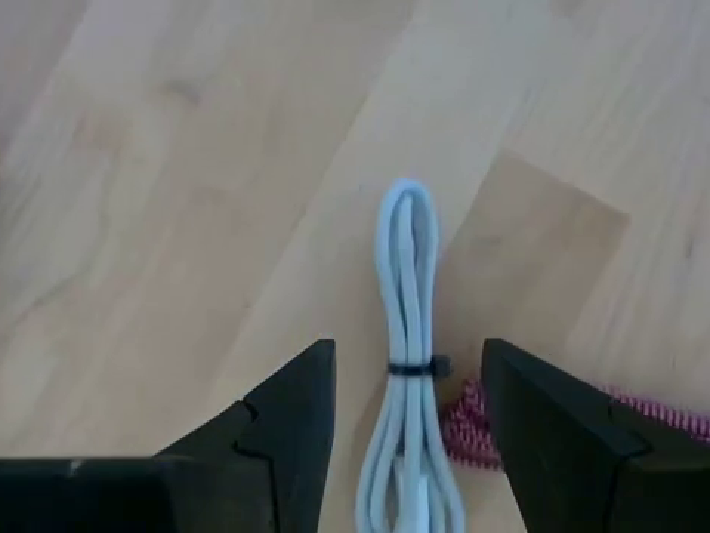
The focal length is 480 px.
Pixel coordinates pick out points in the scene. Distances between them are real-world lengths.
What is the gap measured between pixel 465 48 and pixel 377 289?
8.4cm

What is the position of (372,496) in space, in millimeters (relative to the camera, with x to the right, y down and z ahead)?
(5, 68, 141)

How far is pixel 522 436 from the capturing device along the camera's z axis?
0.274ft

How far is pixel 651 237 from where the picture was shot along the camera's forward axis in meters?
0.153

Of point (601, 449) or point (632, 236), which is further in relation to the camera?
point (632, 236)

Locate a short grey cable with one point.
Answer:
(407,348)

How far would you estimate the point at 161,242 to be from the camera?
0.155 m

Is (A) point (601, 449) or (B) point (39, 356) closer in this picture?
(A) point (601, 449)

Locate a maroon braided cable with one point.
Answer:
(694,424)

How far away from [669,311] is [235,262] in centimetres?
14.0

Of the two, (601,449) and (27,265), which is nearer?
(601,449)

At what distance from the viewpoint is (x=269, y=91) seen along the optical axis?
6.16 inches

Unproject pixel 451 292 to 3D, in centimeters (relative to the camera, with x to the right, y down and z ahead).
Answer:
(3.1, 0.8, 15.3)

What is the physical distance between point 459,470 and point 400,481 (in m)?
0.024

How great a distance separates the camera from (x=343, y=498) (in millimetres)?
150

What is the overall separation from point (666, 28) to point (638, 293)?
0.290 feet

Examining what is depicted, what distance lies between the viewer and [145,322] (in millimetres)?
153

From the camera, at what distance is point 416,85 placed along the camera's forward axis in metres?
0.156

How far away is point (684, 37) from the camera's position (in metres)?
0.156
